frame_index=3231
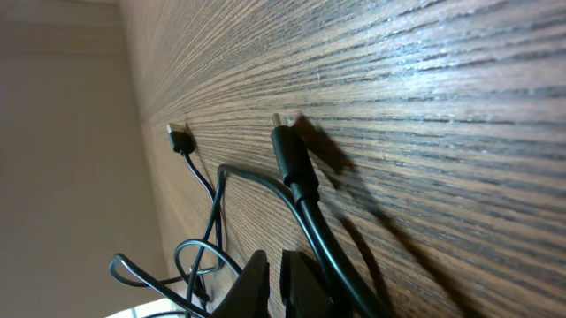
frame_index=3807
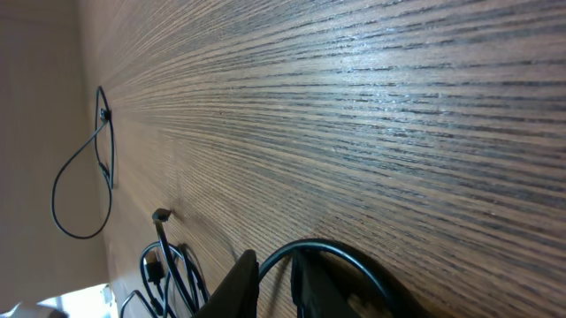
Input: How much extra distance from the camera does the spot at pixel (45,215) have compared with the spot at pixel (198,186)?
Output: About 50.1 cm.
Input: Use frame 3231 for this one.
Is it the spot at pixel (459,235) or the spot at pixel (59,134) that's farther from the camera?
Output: The spot at pixel (59,134).
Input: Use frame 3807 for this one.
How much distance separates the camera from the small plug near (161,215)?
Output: About 20.4 cm.
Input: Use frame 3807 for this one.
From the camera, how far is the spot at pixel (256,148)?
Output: About 11.4 cm.
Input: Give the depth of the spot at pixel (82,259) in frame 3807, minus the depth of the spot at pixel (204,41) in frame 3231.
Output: 59.7 cm.
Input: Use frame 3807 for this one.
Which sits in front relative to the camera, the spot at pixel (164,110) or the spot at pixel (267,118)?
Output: The spot at pixel (267,118).
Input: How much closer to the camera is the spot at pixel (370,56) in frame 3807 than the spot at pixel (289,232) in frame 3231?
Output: 2.8 cm.
